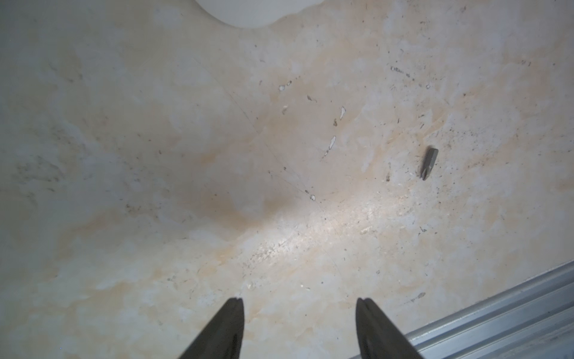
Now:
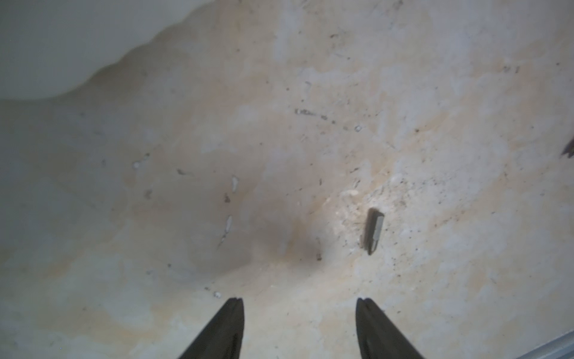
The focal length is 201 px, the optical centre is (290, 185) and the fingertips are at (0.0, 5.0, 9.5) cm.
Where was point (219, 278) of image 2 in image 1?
[317, 185]
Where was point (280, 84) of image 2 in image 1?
[384, 48]
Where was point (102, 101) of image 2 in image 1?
[271, 39]
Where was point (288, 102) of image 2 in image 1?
[387, 60]
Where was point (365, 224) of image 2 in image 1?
[422, 157]
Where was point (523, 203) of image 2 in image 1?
[527, 159]
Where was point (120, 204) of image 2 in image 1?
[263, 115]
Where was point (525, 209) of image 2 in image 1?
[527, 164]
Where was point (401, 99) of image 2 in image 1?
[457, 71]
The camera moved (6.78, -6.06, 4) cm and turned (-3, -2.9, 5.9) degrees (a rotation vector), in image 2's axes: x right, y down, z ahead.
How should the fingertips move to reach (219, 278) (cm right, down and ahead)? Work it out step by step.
Match in image 1: (317, 185)
Lens distortion: small
Corrected for the turn = (317, 185) rotated by (3, 2.9, -5.9) degrees = (327, 171)
Disparity in x = 327 - 219 = 108 px
Pixels from centre = 327 - 290 = 37 px
Depth = (focal length × move right - pixels from centre × move ahead) / disparity = (201 × 6.78 - 37 × 4) / 108 = (1362.78 - 148) / 108 = 1214.78 / 108 = 11.2 cm
Right of the camera ≈ -4.0 cm
Down from the camera ≈ 4.9 cm
Offset = (right, down, depth) - fingertips = (-4.0, 4.9, 11.2) - (0.0, 5.0, 9.5) = (-4.0, -0.1, 1.7) cm
Between the fingers? no
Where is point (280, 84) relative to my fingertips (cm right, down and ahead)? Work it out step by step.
Match in image 1: (384, 48)
Lens distortion: small
Corrected for the turn = (384, 48) rotated by (3, 2.9, -5.9) degrees = (385, 18)
Disparity in x = 385 - 280 = 105 px
Pixels from centre = 385 - 290 = 95 px
Depth = (focal length × move right - pixels from centre × move ahead) / disparity = (201 × 6.78 - 95 × 4) / 105 = (1362.78 - 380) / 105 = 982.78 / 105 = 9.4 cm
Right of the camera ≈ -0.5 cm
Down from the camera ≈ -4.4 cm
Offset = (right, down, depth) - fingertips = (-0.5, -4.4, 9.4) - (0.0, 5.0, 9.5) = (-0.5, -9.4, -0.1) cm
Between the fingers? no
